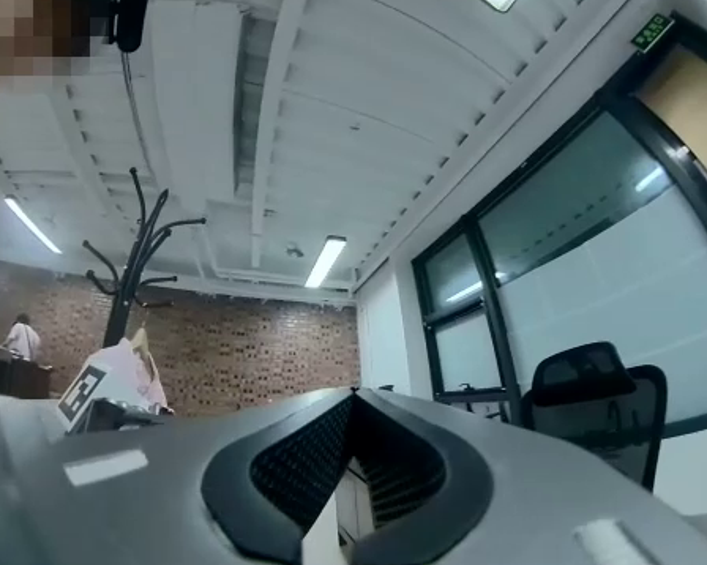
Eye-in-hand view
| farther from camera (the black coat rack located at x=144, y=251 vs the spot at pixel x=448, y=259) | spot at pixel x=448, y=259 |
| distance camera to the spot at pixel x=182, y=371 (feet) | 8.7 |
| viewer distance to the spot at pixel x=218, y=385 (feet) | 9.1 |
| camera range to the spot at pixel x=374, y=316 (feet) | 10.5 |
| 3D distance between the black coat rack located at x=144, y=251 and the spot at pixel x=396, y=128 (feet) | 5.7 |
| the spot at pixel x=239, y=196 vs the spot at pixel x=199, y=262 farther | spot at pixel x=199, y=262 |
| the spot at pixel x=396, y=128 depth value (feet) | 5.2 |
